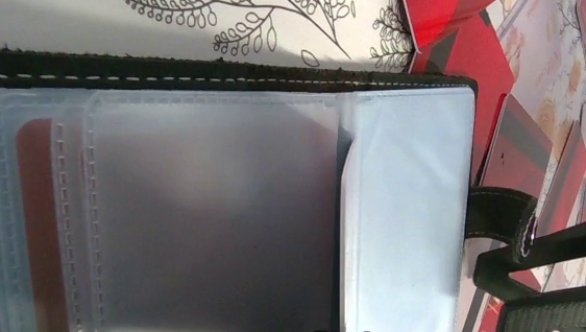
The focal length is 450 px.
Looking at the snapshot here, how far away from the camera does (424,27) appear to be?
13.4 cm

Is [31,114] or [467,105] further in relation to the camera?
[467,105]

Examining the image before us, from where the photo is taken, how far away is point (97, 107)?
68 mm

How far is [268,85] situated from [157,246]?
0.041 m

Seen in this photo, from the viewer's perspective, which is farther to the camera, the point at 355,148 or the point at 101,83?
the point at 355,148

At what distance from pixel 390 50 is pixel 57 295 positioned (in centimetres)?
10.3

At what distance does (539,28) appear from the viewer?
8.03 inches

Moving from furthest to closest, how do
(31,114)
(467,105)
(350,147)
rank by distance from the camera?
(467,105) → (350,147) → (31,114)

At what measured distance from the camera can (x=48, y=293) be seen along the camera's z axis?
6.7cm

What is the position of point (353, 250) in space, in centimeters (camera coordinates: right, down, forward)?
(1.6, 2.2, 11.7)

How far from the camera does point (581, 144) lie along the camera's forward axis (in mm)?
286

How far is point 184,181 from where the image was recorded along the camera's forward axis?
0.079 m

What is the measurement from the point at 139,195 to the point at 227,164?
0.057ft

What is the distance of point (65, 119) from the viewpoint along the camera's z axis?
0.065 m

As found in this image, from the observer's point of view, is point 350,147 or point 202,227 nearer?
point 202,227

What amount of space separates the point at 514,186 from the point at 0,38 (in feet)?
0.675

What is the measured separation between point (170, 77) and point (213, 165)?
17mm

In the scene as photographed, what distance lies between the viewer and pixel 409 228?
0.432 ft

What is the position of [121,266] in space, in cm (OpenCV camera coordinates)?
(-2.7, 1.6, 7.3)

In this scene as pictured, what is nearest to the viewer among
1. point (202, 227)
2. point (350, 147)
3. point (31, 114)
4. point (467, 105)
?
point (31, 114)

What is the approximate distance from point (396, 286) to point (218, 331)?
2.51 inches

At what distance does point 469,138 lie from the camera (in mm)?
146

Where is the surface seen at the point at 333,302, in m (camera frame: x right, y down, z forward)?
(0.010, 0.034, 0.112)
